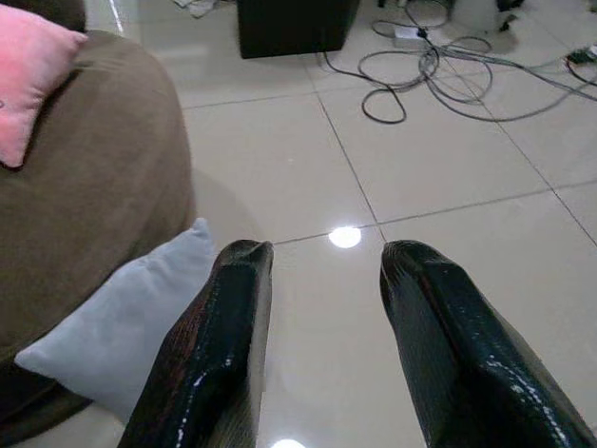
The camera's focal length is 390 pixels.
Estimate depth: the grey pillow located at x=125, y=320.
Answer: 47.5 cm
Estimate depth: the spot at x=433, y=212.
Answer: 100.3 cm
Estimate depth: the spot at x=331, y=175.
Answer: 105.8 cm
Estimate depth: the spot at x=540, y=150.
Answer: 115.5 cm
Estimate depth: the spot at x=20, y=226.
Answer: 48.5 cm
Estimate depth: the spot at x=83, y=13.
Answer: 79.9 cm
